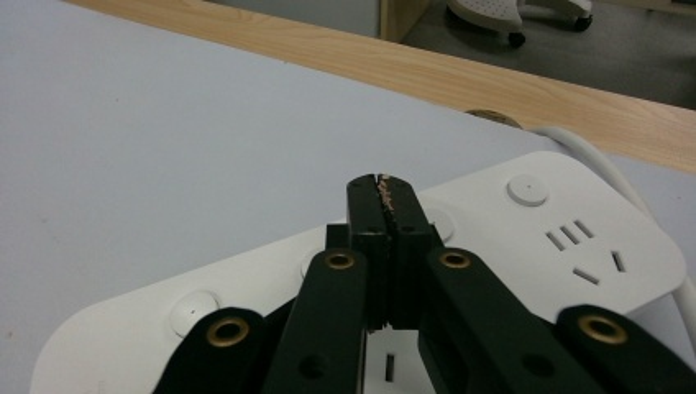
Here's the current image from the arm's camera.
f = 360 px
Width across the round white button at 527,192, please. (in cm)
around 1.5 cm
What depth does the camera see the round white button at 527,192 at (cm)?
around 13.4 cm
